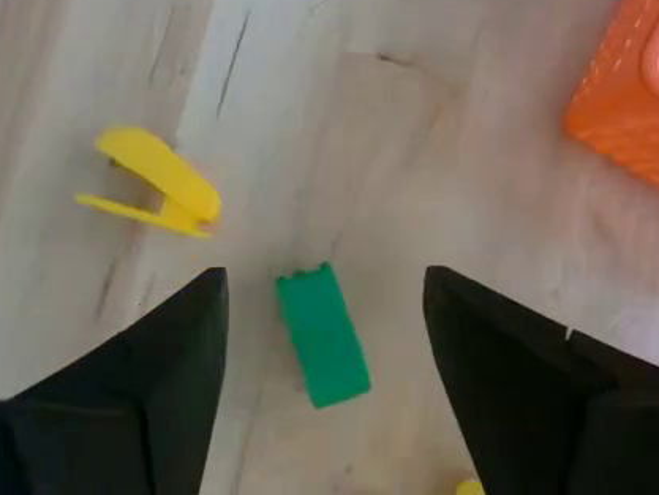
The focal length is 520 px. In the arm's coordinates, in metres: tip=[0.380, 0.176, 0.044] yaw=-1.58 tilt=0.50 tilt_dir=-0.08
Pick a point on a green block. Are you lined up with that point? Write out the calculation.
Green block: pixel (321, 340)
Going straight down, the gripper lands at: (323, 292)
Gap right in the image ≈ -0.001 m
Gap up in the image ≈ -0.014 m
Image right, in the arm's axes = (cos(yaw), sin(yaw)) = (cos(-1.58), sin(-1.58)) = (-0.009, -1.000)
Image up, in the arm's axes = (-sin(yaw), cos(yaw)) = (1.000, -0.009)
Move = gap right × image right + gap up × image up = -0.001 × (-0.009, -1.000) + (-0.014) × (1.000, -0.009) = (-0.014, 0.001) m
New position = tip + move = (0.380, 0.176) + (-0.014, 0.001) = (0.366, 0.177) m
Length of the move = √((-0.014)² + 0.001²) = 0.014 m
Lined up (within 0.02 m)? 0.014 < 0.02, so yes
